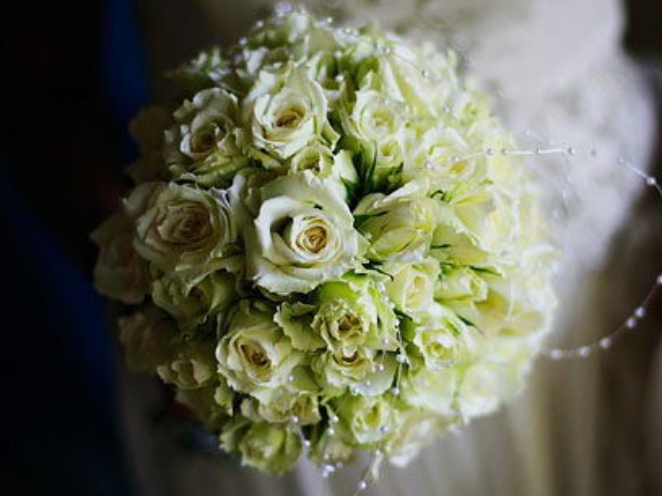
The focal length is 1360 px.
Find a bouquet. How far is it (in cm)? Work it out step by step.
Pixel: (327, 248)
Endpoints: (181, 69), (470, 417)
Apparent span = sqrt((470 - 181)^2 + (417 - 69)^2) = 452 px
Real span: about 21.4 cm
Distance = focal length * real span / apparent span = 1360 * 21.4 / 452 = 64.4 cm
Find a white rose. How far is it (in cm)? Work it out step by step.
Pixel: (301, 234)
Endpoints: (270, 291), (331, 179)
Apparent span = sqrt((331 - 270)^2 + (291 - 179)^2) = 128 px
Real span: about 5.7 cm
Distance = focal length * real span / apparent span = 1360 * 5.7 / 128 = 60.6 cm
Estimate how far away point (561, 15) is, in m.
0.960
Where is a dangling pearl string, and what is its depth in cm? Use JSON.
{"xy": [368, 469], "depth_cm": 71.2}
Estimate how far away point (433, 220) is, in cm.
62.4
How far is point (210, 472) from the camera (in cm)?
93.9
